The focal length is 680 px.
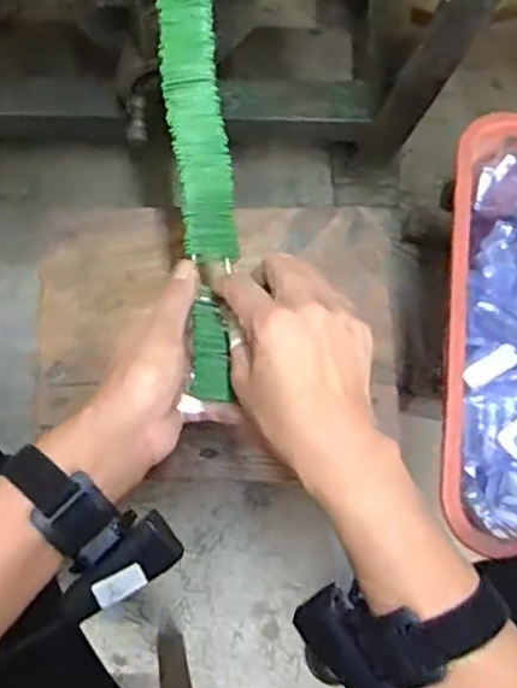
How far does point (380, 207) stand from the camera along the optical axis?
115.5cm

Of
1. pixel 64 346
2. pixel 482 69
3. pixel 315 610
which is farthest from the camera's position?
pixel 482 69

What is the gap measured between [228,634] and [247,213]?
689 mm

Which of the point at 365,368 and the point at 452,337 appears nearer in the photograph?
the point at 365,368

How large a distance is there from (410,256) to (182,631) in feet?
2.27

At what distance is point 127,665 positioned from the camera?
1.01 m

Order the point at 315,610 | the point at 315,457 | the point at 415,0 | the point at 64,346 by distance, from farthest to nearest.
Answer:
the point at 415,0
the point at 64,346
the point at 315,610
the point at 315,457

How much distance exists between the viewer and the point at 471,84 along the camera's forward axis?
1263 millimetres

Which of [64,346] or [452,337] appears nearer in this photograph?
[64,346]

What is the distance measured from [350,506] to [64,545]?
0.15 meters

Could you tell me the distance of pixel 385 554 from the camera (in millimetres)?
359

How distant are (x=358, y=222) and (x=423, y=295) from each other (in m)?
0.55

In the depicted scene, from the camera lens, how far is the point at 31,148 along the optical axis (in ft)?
3.52

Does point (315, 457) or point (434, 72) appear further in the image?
point (434, 72)

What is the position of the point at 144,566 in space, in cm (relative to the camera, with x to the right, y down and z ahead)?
(-6.4, 12.1, 37.9)

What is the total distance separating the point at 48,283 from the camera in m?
0.61

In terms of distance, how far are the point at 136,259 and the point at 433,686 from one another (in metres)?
0.41

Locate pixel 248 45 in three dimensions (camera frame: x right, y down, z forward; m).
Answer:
(-0.018, -0.521, 1.151)

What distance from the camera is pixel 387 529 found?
0.36 meters

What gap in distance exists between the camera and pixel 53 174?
111.9 centimetres

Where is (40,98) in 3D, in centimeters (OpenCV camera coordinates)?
(-35.5, -40.2, 104.4)

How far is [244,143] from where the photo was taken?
1083 mm

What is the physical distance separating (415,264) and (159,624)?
69.4cm
